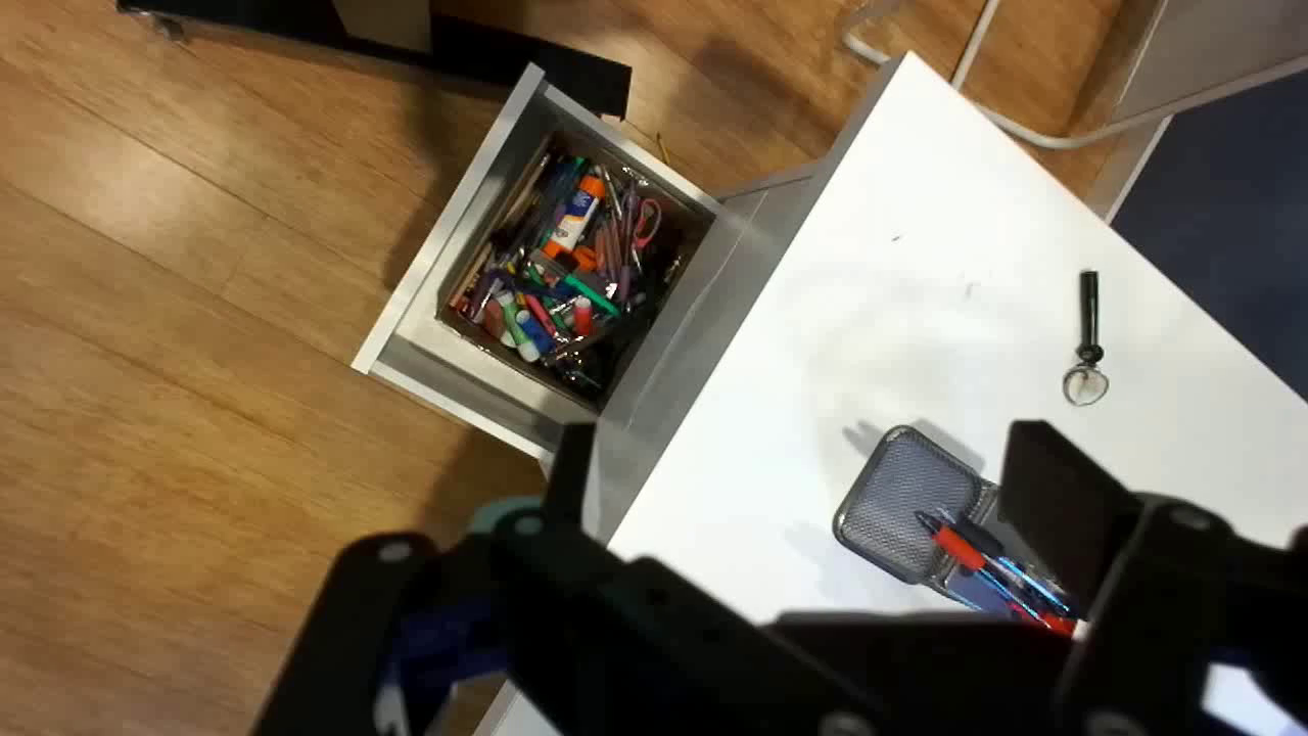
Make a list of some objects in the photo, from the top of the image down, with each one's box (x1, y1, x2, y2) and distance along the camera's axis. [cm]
open white drawer: [353, 66, 737, 458], 75.6 cm
pink scissors: [629, 198, 662, 254], 79.7 cm
black keychain: [1063, 271, 1109, 406], 57.2 cm
black mesh pen holder: [833, 425, 998, 598], 54.3 cm
red pen: [915, 511, 1053, 629], 45.2 cm

